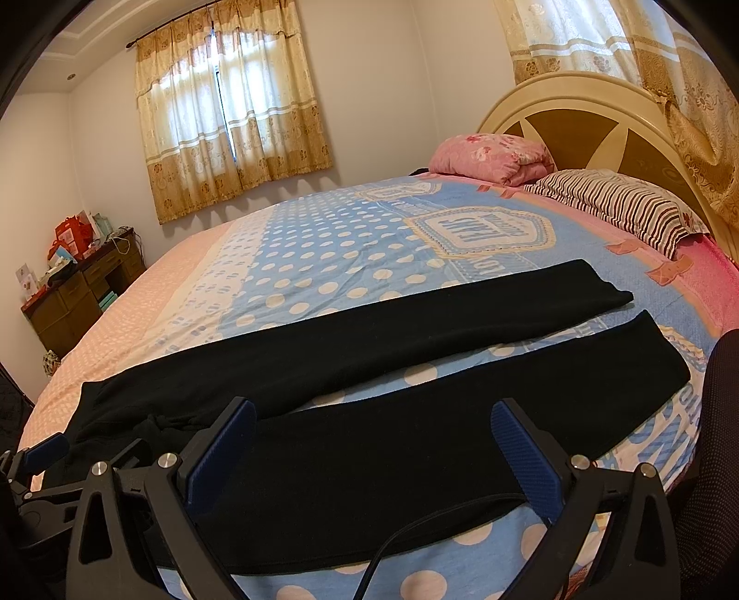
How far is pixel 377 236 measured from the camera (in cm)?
60.4

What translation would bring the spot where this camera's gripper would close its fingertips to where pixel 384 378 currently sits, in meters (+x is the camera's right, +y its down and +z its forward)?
(0.010, 0.021, 0.140)

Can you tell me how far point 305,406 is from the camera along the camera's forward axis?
253 millimetres

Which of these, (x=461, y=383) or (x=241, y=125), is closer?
(x=461, y=383)

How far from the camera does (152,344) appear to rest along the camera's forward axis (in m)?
0.396

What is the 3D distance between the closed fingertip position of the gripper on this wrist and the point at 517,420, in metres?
0.065

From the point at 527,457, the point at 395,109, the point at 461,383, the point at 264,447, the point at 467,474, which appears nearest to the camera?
the point at 527,457

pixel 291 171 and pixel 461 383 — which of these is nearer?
pixel 461 383

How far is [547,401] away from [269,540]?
0.803 feet

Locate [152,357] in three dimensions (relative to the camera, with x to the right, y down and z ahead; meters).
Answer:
(-0.363, 0.064, 0.362)

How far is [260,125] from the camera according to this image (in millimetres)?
1658

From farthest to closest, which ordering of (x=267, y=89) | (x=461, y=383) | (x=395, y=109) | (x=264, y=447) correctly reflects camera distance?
(x=395, y=109), (x=267, y=89), (x=461, y=383), (x=264, y=447)

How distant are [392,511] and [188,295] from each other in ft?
2.003

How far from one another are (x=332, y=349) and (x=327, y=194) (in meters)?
1.234

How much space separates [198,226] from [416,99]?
2.099 m

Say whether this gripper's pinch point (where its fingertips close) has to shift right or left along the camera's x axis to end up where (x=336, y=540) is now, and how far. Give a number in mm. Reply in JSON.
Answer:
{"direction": "left", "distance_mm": 25}

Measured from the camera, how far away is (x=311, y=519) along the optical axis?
0.516 ft

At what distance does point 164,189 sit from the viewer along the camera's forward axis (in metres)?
1.662

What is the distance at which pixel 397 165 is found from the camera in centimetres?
210.1

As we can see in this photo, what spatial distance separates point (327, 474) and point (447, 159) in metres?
1.357

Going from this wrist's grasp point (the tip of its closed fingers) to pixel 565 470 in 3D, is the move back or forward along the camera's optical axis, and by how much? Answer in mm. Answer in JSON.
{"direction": "back", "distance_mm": 70}

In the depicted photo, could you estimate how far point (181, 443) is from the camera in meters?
0.210

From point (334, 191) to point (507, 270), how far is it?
3.887 ft

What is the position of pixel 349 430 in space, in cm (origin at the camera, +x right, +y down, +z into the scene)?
(-1.9, 9.2, 22.0)

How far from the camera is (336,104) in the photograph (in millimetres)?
1735

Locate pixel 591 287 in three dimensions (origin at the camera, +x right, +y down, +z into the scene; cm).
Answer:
(30.9, -4.4, 31.3)

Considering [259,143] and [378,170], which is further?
[378,170]
